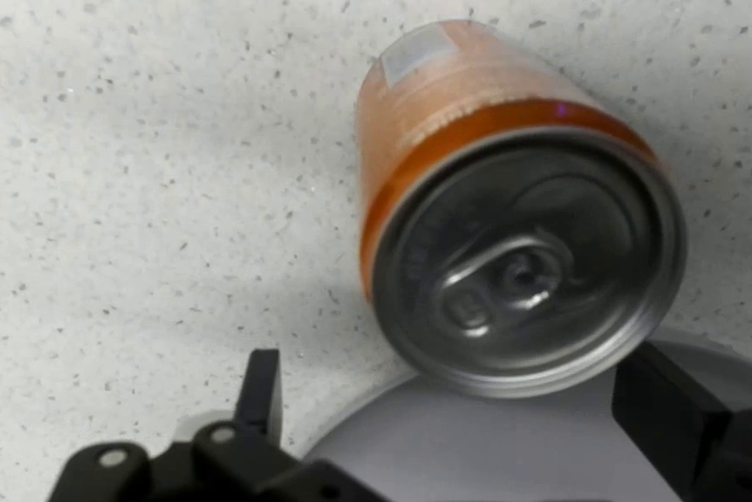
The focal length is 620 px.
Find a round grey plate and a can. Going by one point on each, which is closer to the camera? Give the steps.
Round grey plate: pixel (441, 446), depth ≈ 26.8 cm
Can: pixel (524, 229), depth ≈ 10.5 cm
Comparison: 10.5 < 26.8
Closer to the camera: can
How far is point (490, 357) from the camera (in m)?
0.119
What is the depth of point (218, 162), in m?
0.206
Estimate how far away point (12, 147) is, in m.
0.204
